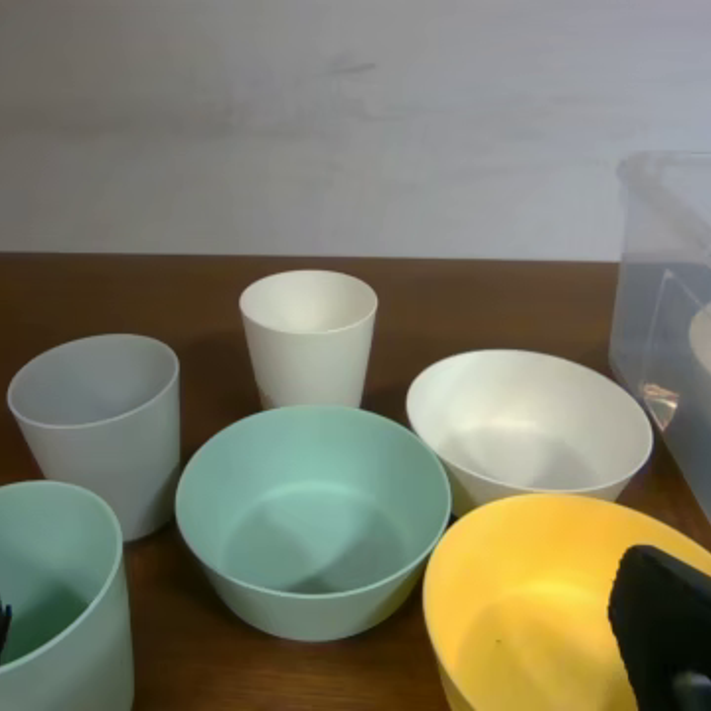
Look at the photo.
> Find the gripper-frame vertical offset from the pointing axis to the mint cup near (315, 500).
14.1cm down.
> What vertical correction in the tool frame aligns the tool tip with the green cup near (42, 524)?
8.8cm down.
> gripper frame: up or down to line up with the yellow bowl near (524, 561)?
Down.
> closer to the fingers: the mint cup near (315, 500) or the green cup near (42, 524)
green cup
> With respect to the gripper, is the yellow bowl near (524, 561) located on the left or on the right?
right
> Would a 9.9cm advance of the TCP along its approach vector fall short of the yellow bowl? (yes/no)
Yes.
